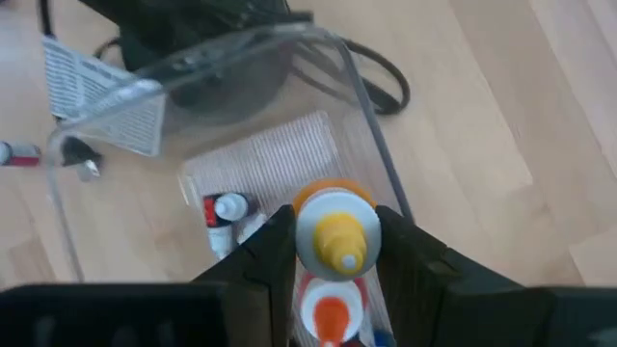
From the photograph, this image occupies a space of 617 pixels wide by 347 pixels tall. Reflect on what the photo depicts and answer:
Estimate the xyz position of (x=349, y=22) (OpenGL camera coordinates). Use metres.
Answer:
(0.033, 0.113, -0.234)

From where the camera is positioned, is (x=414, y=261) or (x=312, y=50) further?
(x=312, y=50)

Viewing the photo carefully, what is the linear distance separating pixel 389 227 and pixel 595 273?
8.79 inches

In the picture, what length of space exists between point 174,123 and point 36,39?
0.155 meters

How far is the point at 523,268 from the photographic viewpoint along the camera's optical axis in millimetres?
219

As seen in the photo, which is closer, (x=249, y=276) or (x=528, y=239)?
(x=249, y=276)

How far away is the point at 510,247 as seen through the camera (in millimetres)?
220

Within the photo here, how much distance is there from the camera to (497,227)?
0.726 ft

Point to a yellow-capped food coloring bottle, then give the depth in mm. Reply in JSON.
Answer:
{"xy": [335, 231], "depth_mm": 82}

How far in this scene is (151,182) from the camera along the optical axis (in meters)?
0.253

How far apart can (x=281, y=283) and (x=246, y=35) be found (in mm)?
118

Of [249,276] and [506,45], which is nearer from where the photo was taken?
[249,276]

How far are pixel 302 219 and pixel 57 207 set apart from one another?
273 millimetres

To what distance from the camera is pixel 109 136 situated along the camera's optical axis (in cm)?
23.0

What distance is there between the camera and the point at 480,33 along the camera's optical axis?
223 millimetres

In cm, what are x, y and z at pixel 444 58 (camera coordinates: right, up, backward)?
(10.1, 8.3, -22.6)

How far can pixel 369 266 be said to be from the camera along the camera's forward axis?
0.089m

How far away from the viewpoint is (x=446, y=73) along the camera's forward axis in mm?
226
